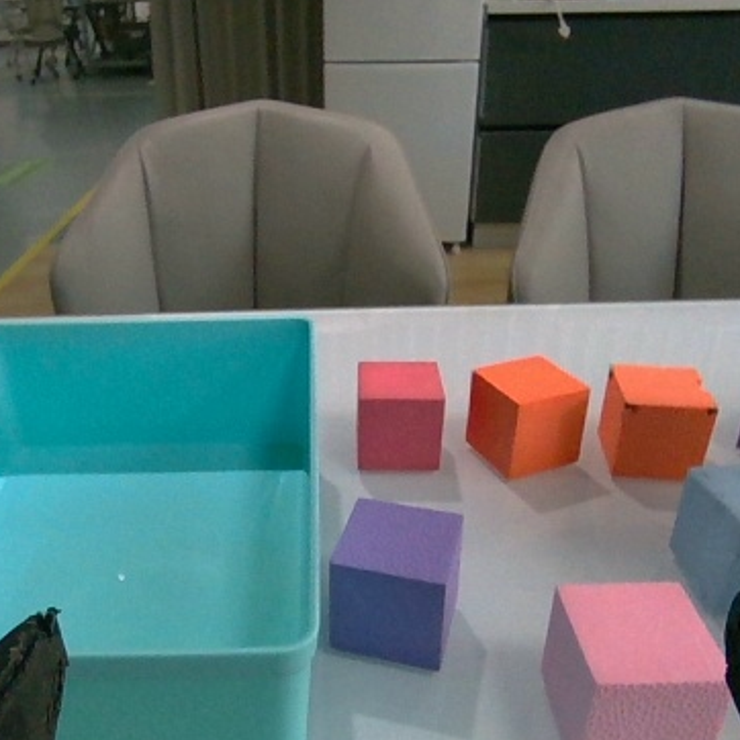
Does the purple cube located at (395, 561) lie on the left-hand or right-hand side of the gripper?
right
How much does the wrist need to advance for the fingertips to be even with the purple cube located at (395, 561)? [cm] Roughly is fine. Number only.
23
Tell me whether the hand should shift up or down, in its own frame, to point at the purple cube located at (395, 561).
down
